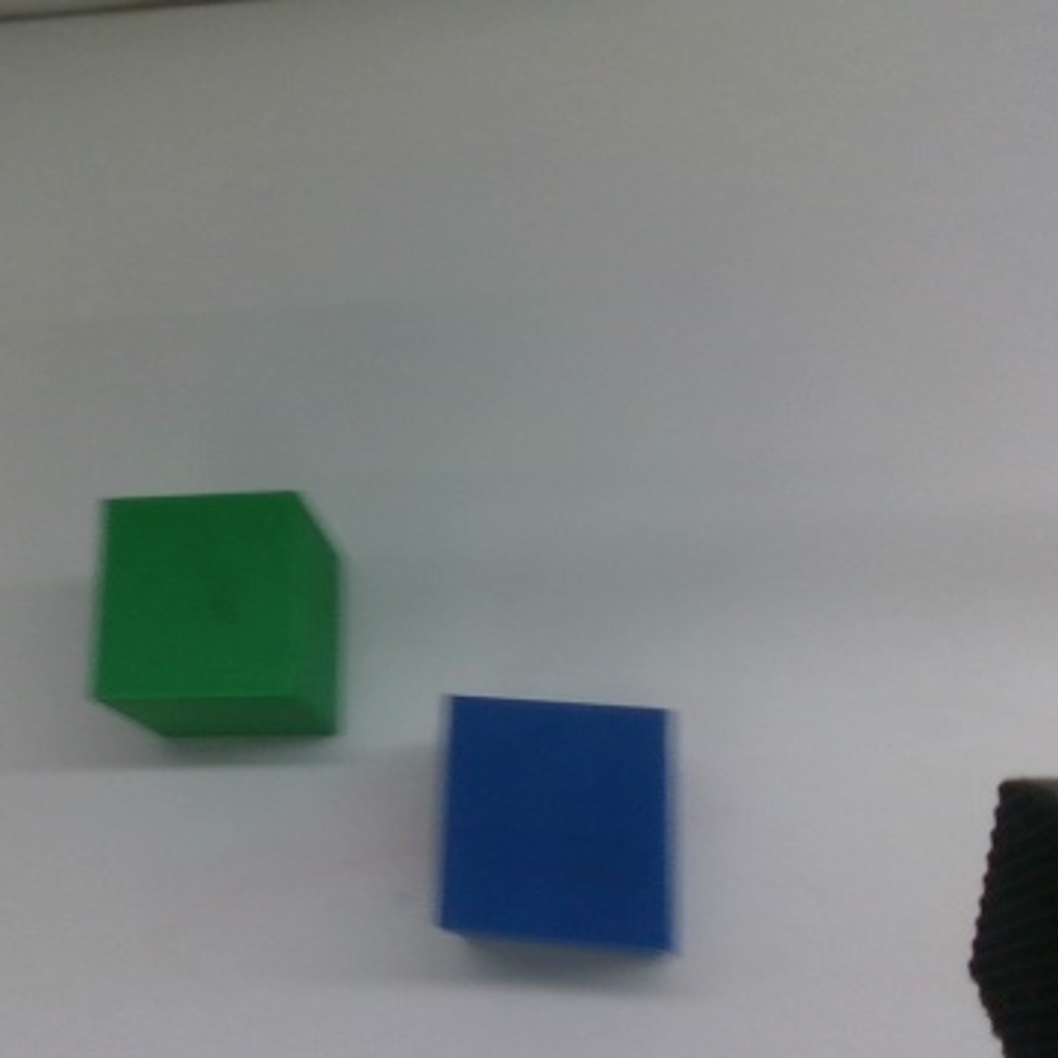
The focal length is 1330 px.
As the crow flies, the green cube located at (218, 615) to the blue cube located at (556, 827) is 9.3 centimetres.
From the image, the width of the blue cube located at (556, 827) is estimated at 4.8 centimetres.
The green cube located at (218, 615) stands 5.1 centimetres high.
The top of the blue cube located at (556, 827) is 5.2 centimetres above the table.
